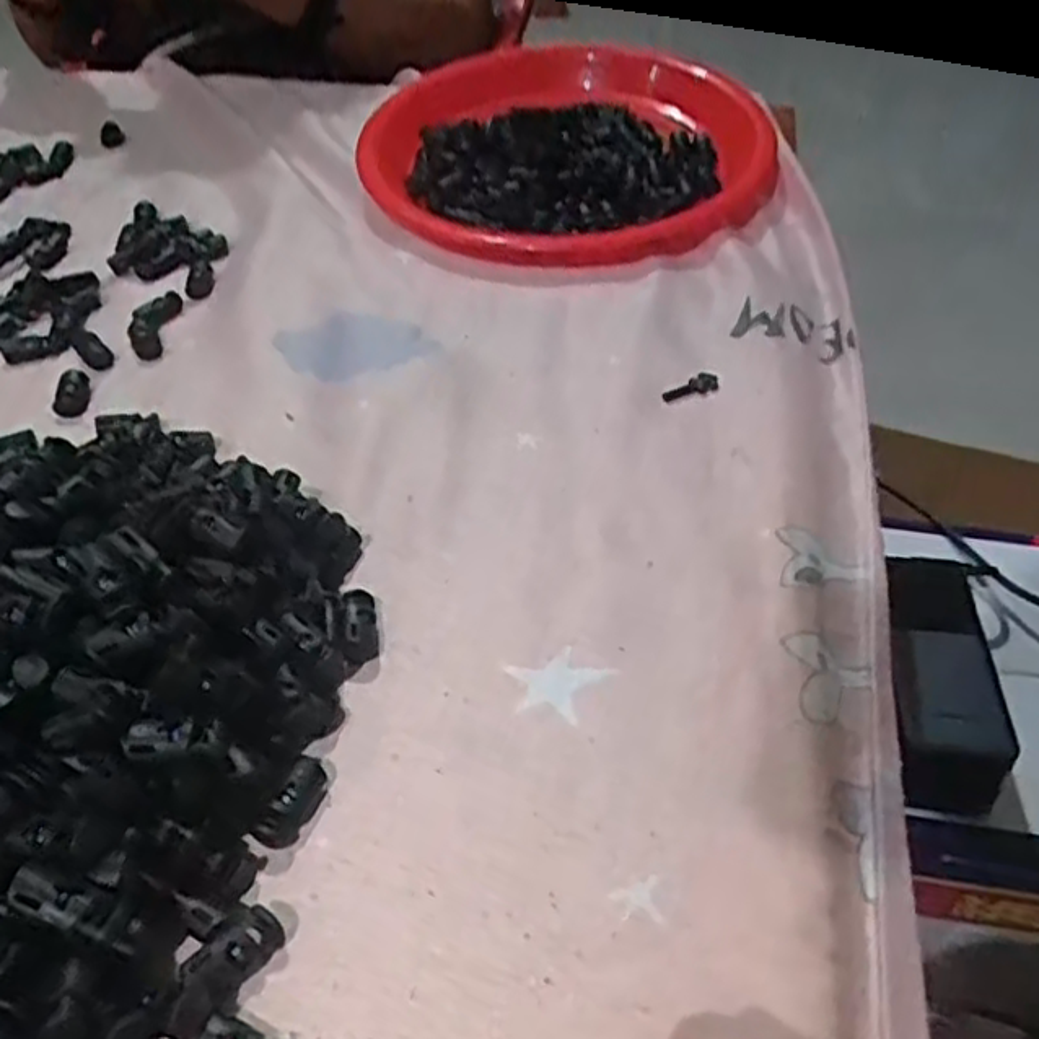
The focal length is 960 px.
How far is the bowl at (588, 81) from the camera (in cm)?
63.3
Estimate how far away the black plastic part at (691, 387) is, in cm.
46.2
